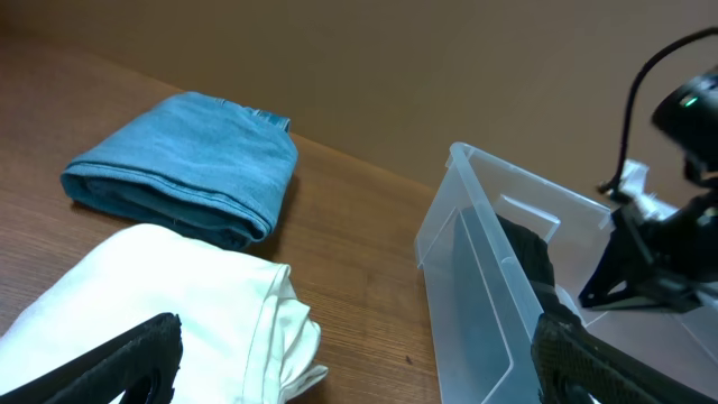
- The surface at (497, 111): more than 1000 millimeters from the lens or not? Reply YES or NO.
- NO
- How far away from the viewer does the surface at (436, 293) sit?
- 354 millimeters
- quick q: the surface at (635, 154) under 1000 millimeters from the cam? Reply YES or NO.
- YES
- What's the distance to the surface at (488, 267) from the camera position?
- 244 millimeters
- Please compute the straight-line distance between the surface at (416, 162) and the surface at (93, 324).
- 506 millimeters
